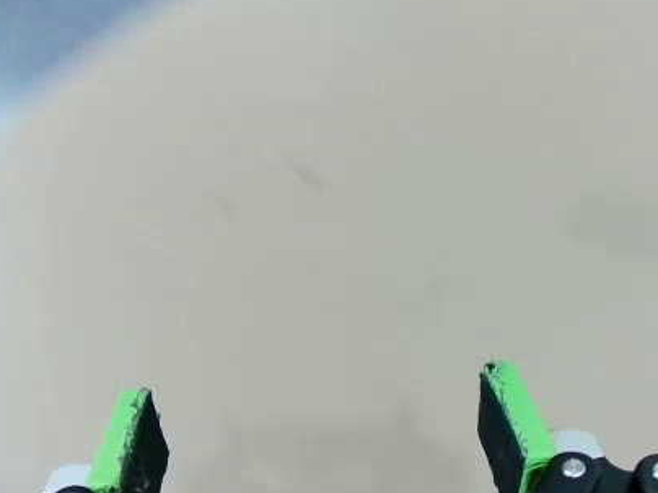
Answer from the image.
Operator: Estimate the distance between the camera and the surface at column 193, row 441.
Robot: 0.342 metres.
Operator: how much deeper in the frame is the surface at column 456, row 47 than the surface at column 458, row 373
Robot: 0.055 metres.
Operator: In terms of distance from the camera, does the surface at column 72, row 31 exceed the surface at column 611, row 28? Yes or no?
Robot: Yes.
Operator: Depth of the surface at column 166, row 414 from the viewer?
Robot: 0.351 metres.
